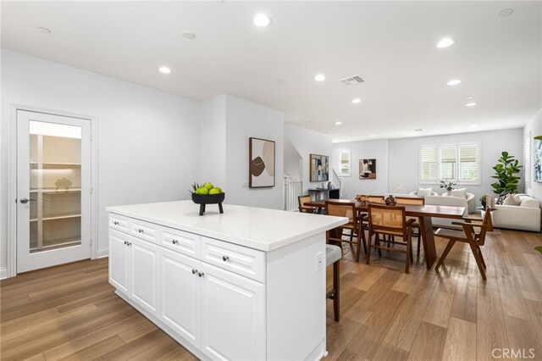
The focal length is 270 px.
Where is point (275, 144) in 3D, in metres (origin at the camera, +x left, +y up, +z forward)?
(-0.10, 0.79, 5.81)

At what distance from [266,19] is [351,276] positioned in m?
2.98

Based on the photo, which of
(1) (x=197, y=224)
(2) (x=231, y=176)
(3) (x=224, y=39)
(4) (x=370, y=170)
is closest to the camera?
(1) (x=197, y=224)

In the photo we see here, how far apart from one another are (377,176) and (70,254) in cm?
1009

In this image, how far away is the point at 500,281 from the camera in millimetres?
3080

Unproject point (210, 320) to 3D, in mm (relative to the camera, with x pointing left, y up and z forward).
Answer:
(378, -875, 1658)

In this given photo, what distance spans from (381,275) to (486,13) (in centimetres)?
288

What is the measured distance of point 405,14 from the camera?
2.41m

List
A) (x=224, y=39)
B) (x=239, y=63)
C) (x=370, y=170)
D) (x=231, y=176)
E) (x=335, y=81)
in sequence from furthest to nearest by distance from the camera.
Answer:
(x=370, y=170) > (x=231, y=176) > (x=335, y=81) > (x=239, y=63) > (x=224, y=39)

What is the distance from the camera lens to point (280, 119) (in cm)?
603

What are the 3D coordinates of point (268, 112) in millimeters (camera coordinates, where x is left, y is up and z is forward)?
(63, 1453, 5660)

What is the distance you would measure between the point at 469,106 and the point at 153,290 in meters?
6.52

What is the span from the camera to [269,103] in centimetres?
534

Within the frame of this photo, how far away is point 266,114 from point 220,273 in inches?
176

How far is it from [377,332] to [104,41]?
12.9 feet

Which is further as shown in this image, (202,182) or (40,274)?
(202,182)

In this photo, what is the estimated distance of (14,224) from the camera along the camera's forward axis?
3.25m

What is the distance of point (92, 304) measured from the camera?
2.55m

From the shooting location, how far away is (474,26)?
2.59 metres

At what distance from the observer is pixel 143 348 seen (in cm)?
190

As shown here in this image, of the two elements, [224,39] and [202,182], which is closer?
[224,39]

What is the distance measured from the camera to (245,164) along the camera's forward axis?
5113mm

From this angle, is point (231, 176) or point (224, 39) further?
point (231, 176)
